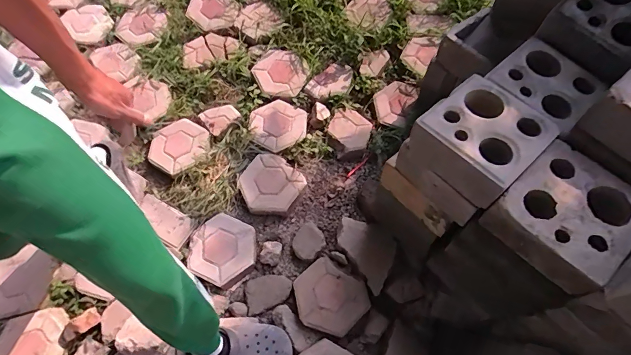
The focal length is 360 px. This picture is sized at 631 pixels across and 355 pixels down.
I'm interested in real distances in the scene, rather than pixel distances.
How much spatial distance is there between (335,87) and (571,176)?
82.5 cm

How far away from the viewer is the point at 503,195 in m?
0.641

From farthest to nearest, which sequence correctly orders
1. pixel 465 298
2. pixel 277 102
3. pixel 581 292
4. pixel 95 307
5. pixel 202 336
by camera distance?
pixel 277 102, pixel 95 307, pixel 465 298, pixel 202 336, pixel 581 292

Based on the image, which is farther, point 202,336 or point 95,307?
point 95,307

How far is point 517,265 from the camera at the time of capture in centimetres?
69.1

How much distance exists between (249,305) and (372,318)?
0.346m

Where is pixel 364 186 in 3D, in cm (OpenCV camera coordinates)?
(15.9, 2.8, 117.4)

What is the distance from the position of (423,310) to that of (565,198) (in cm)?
50.6

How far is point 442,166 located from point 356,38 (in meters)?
0.762

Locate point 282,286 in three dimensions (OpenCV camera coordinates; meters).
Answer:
(-0.096, 0.314, 1.041)

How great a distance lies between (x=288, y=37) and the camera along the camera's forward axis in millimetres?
1340

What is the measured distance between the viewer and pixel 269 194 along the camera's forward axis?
1.126 meters

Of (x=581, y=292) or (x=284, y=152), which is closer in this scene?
(x=581, y=292)

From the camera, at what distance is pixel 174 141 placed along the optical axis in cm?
123.7

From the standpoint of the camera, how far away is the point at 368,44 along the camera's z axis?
130.0 cm

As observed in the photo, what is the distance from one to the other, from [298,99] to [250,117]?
7.10 inches

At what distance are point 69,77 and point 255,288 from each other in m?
0.743

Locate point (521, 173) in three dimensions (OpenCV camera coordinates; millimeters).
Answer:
(368, -6, 646)

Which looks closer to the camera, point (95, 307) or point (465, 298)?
point (465, 298)

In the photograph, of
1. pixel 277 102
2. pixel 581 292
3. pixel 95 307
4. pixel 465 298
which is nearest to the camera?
pixel 581 292

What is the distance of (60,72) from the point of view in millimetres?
475

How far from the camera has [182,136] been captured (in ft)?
4.077

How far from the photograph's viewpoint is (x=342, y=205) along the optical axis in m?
1.153
